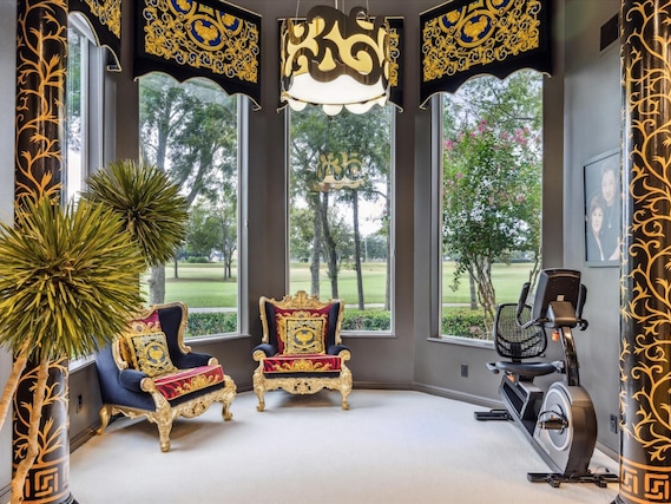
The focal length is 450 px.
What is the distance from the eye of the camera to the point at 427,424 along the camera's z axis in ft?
12.9

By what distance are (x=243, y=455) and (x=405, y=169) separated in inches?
130

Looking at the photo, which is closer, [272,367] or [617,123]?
[617,123]

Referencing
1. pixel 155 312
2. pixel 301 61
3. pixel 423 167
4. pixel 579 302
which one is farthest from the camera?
pixel 423 167

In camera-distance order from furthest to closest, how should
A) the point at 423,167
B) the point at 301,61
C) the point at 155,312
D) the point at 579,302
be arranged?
the point at 423,167, the point at 155,312, the point at 579,302, the point at 301,61

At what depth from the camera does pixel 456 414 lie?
4177 millimetres

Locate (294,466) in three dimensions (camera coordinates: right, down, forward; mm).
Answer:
(-284, 1468, 3093)

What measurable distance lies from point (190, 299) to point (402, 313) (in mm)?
2300

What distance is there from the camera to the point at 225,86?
4.63 m

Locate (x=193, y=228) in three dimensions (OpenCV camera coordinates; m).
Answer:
(-1.50, -0.25, 4.74)

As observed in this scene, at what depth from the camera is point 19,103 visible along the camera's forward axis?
228 centimetres

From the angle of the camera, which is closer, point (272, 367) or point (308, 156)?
point (272, 367)

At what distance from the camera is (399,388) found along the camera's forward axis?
16.3 ft

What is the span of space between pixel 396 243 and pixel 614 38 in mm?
2621

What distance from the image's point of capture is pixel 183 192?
15.3 feet

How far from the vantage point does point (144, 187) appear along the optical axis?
2.63m

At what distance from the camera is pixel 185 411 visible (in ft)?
11.6

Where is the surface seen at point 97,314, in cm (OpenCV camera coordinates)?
(-98, 26, 184)

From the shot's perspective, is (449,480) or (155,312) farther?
(155,312)

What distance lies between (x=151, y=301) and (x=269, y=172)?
6.09ft

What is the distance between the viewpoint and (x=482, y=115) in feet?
15.1

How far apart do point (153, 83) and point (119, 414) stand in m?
3.14

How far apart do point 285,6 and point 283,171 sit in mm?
1806
